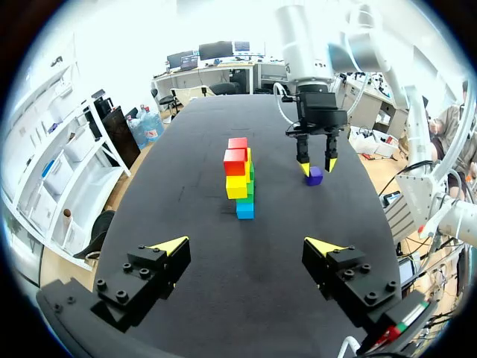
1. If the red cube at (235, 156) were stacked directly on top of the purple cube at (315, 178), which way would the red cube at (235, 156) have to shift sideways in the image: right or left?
right
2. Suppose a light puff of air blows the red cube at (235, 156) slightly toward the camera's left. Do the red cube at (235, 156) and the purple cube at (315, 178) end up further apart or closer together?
further apart
